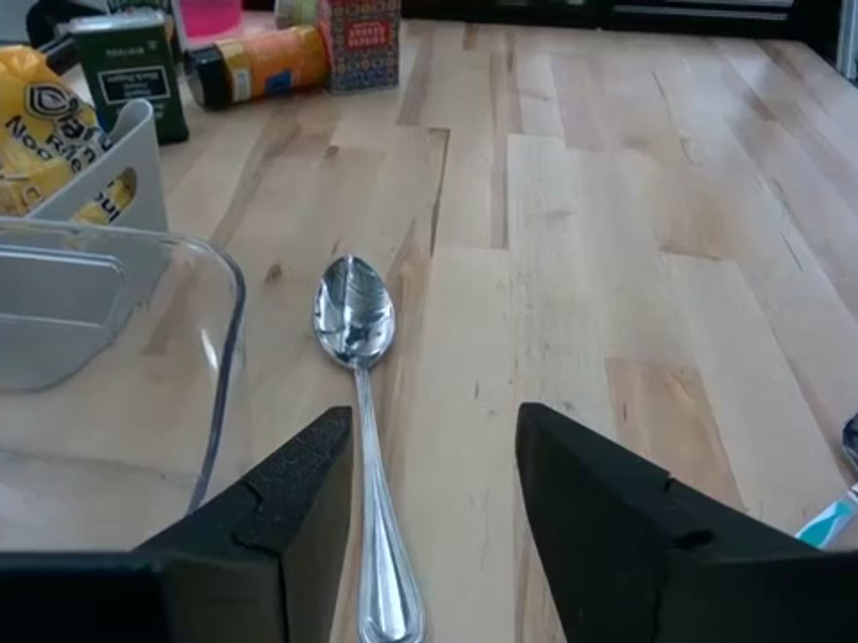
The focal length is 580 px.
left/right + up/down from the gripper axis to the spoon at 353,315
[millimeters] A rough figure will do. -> 25 mm left and 31 mm down
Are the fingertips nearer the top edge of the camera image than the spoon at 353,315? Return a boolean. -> False
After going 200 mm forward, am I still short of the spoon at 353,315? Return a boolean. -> False
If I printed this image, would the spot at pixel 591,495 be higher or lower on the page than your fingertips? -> Lower
